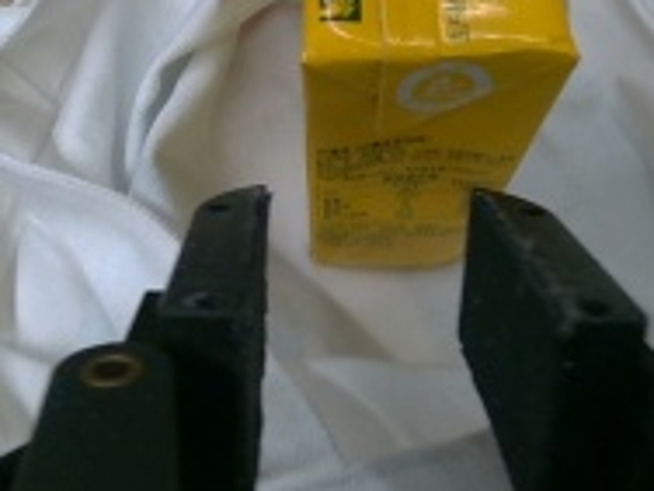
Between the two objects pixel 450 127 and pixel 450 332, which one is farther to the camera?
pixel 450 332

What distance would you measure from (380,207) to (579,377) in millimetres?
89

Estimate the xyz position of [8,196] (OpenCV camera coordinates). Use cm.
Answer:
(-8.4, -1.3, 19.5)

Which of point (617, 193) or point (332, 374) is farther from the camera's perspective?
point (617, 193)

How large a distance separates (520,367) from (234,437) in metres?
0.03

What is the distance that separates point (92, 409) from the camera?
0.06 m

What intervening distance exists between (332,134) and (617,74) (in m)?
0.13

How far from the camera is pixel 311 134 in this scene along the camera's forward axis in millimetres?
121

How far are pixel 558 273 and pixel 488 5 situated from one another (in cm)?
4.7

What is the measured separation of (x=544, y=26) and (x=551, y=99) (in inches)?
0.58

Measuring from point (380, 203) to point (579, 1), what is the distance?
4.36 inches

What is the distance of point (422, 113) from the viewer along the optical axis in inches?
4.75

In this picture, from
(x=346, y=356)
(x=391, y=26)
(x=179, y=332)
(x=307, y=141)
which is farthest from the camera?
(x=346, y=356)

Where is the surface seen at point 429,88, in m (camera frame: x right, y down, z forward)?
(0.015, -0.024, 0.114)

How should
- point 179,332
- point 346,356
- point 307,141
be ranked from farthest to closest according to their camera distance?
1. point 346,356
2. point 307,141
3. point 179,332

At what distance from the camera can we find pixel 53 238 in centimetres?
17.7

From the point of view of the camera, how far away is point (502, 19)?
0.11m

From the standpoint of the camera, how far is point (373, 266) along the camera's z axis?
197 mm

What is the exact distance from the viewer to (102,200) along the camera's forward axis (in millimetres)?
159

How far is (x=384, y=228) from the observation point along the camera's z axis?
6.67 inches

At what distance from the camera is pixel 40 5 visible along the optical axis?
17.0cm

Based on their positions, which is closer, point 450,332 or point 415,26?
point 415,26

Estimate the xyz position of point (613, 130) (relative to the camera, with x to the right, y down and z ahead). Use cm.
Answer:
(8.1, -3.3, 21.7)
